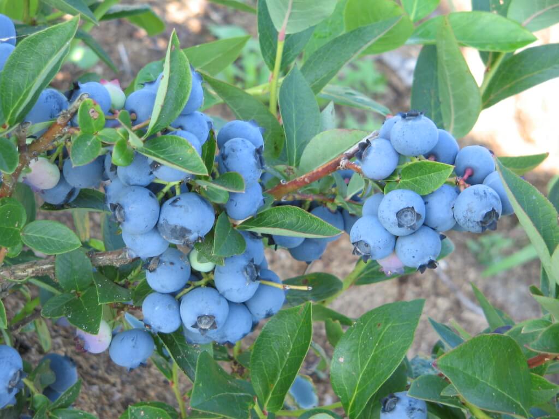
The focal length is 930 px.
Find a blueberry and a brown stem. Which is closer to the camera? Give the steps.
Blueberry: pixel (185, 219), depth ≈ 24.4 cm
Brown stem: pixel (318, 172), depth ≈ 27.1 cm
Compare the depths: 24.4 < 27.1
Closer to the camera: blueberry
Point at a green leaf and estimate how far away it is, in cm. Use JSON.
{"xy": [476, 30], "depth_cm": 36.3}
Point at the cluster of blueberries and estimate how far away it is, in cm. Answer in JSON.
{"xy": [433, 211], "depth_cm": 25.2}
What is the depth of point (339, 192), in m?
0.297
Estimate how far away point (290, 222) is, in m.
0.262
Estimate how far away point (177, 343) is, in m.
0.293
